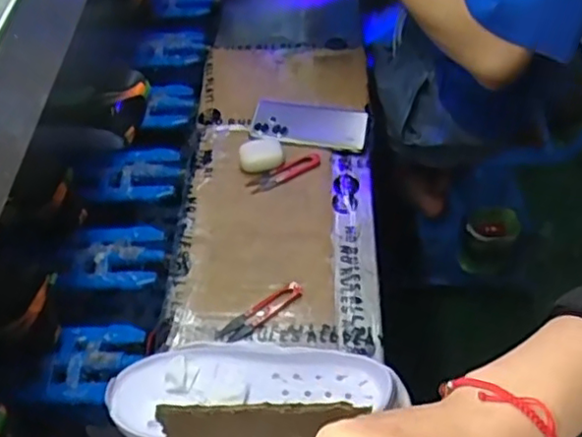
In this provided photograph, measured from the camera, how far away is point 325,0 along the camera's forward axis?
1.16 metres

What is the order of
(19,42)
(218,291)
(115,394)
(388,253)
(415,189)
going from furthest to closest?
1. (388,253)
2. (415,189)
3. (218,291)
4. (115,394)
5. (19,42)

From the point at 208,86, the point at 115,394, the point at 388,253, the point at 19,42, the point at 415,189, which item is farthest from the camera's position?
the point at 388,253

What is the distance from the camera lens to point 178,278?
28.08 inches

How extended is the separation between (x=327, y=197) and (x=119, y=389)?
349 mm

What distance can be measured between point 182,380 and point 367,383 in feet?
0.56

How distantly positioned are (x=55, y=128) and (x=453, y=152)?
2.025 feet

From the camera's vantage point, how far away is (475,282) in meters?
1.44

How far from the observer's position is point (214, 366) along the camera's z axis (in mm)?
589

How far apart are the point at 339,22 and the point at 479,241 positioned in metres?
0.51

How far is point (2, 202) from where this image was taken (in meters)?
0.39

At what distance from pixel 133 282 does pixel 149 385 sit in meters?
0.21

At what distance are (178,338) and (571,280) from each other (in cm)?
110.2

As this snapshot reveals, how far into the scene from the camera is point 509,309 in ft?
4.84

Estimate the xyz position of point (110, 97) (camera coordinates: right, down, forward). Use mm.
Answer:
(-256, -171, 884)

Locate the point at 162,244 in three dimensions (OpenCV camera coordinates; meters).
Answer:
(-0.161, 0.033, 0.786)

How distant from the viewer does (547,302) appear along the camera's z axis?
146.9 centimetres

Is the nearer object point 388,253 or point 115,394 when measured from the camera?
point 115,394

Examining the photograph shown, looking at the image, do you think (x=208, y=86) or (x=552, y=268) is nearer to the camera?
(x=208, y=86)

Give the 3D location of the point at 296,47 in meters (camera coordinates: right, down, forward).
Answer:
(0.009, -0.271, 0.982)

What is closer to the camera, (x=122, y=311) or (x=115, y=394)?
(x=115, y=394)

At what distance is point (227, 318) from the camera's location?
26.71 inches

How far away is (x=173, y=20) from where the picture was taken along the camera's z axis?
3.598 ft
